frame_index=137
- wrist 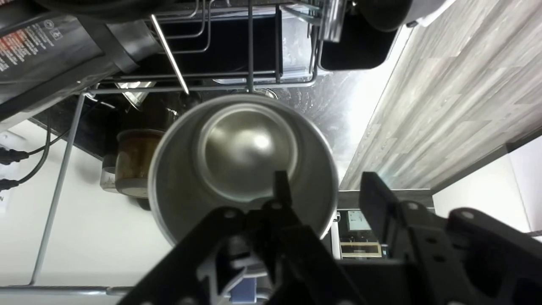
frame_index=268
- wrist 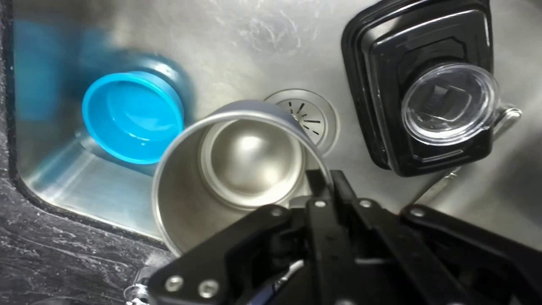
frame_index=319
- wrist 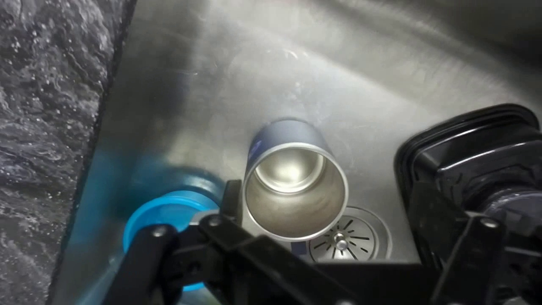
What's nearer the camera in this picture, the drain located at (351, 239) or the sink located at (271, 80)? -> The sink
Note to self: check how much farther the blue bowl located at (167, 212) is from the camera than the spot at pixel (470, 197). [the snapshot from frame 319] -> About 5.0 cm
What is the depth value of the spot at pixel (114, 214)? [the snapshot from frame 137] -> About 69.9 cm
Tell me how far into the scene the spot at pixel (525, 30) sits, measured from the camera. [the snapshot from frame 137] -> About 180.9 cm
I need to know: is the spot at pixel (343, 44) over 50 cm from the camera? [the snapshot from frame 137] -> No
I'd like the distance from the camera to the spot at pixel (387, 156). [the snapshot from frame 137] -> About 375.9 cm
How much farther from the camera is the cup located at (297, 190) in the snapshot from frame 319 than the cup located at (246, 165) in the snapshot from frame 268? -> 12.5 cm
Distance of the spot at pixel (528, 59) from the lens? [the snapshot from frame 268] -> About 33.8 cm
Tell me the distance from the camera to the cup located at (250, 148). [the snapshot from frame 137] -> About 20.6 cm
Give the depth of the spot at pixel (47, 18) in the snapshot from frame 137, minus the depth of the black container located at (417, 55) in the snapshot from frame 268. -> -11.4 cm
